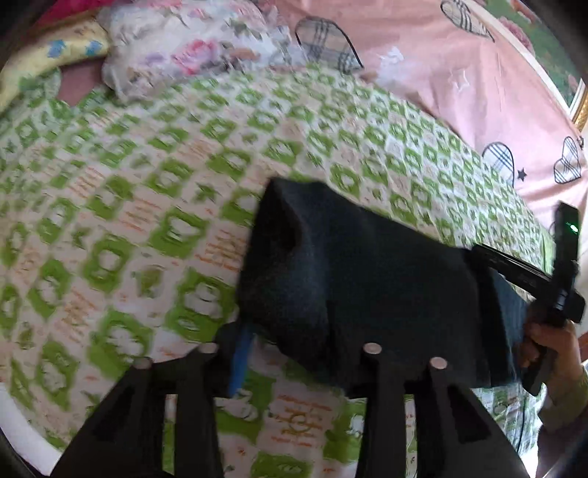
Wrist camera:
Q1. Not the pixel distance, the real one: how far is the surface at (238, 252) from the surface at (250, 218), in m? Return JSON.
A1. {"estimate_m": 0.04}

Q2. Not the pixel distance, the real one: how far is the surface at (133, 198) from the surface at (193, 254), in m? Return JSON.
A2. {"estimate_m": 0.09}

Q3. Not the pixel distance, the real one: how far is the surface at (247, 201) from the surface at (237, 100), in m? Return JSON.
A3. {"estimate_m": 0.22}

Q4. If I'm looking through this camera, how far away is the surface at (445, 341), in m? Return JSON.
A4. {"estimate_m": 0.16}

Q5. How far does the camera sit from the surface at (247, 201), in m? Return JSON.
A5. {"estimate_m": 0.21}

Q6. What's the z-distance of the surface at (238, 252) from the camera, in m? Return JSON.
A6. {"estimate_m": 0.18}

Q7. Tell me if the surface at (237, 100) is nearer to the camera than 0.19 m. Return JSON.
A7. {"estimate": false}

